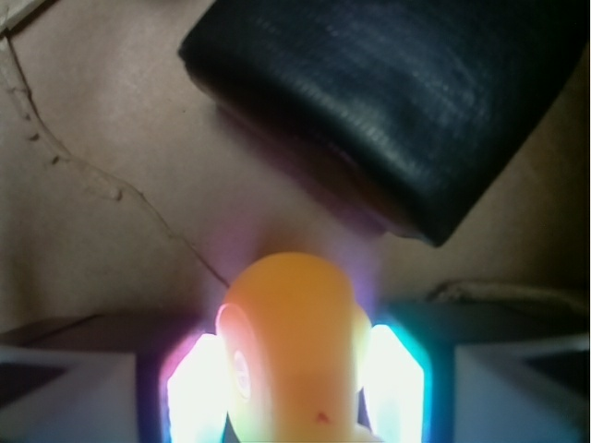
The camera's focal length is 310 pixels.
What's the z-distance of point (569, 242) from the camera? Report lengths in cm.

6.1 centimetres

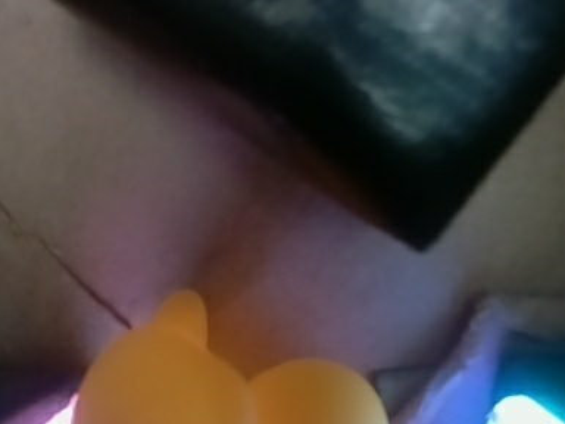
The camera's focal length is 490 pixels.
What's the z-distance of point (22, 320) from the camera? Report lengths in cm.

5.6 centimetres

